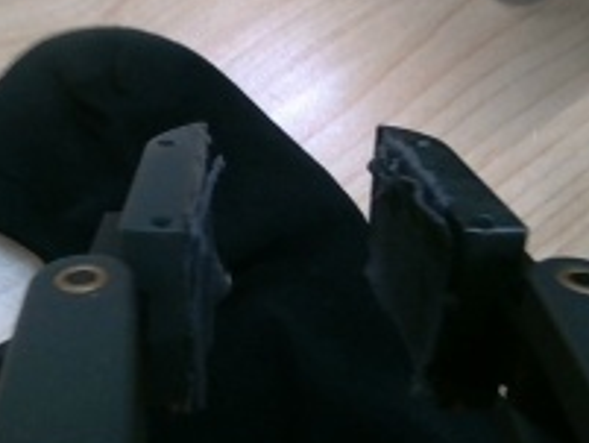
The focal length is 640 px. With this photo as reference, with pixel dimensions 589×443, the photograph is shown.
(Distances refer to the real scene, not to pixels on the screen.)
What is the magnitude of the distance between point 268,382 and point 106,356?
0.087 m

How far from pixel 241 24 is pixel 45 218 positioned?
8.1 cm

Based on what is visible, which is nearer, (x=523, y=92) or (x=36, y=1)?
(x=36, y=1)

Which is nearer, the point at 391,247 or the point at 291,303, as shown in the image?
the point at 391,247

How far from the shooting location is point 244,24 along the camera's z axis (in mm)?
183

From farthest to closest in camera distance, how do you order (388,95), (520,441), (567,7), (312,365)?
(567,7) > (388,95) > (312,365) > (520,441)

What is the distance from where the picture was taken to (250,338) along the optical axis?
14.8cm

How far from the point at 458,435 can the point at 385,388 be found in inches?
0.75

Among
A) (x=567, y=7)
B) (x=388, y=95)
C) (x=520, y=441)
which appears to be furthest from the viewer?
(x=567, y=7)

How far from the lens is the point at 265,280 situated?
0.511ft

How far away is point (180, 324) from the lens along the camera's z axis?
0.081 meters

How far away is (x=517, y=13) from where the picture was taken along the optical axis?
0.702ft

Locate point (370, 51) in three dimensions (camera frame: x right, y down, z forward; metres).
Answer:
(0.023, -0.052, 0.193)

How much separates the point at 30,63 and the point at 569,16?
0.577ft

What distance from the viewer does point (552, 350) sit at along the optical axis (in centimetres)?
6.9

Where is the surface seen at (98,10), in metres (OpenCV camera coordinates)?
(-0.055, -0.059, 0.171)

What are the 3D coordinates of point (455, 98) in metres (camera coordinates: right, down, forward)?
(0.049, -0.038, 0.197)

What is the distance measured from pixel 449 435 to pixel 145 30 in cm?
12.9

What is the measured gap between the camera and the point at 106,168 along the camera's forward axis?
152 millimetres

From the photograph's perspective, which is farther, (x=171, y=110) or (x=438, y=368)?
(x=171, y=110)

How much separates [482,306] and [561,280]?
1.0 centimetres

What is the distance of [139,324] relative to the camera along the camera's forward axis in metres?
0.070

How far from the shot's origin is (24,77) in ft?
0.501
